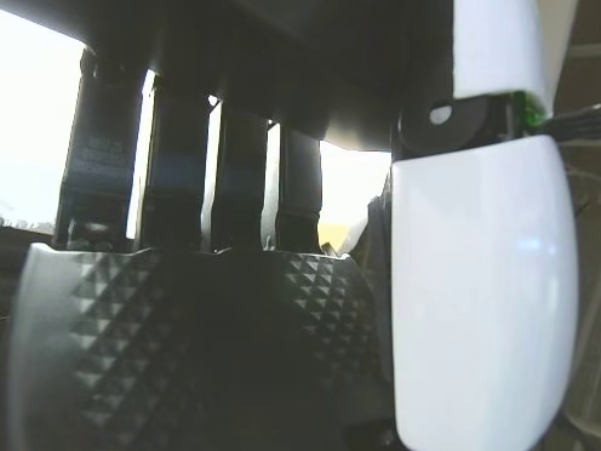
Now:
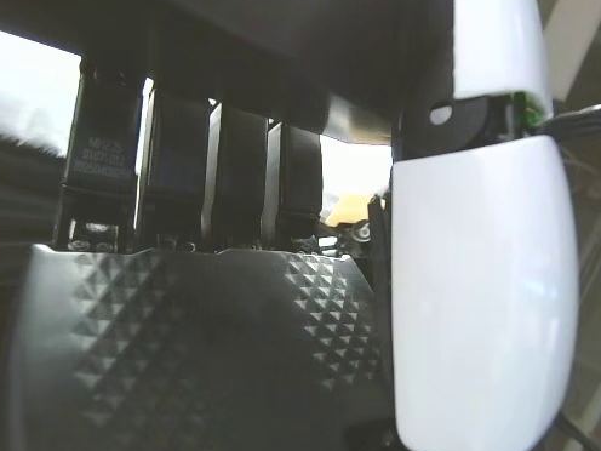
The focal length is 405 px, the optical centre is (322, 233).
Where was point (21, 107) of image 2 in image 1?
out of view
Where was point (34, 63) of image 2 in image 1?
out of view
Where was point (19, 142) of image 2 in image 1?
out of view
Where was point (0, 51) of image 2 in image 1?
out of view
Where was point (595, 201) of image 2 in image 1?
out of view
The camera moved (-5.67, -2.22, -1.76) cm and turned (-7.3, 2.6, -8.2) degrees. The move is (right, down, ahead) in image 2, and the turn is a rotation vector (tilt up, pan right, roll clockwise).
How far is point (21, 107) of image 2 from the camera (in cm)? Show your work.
In image 1: out of view, so can't triangulate
Depth by eye ≈ 30.4 cm
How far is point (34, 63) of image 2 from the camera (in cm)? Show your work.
In image 1: out of view, so can't triangulate
Depth by eye ≈ 29.4 cm
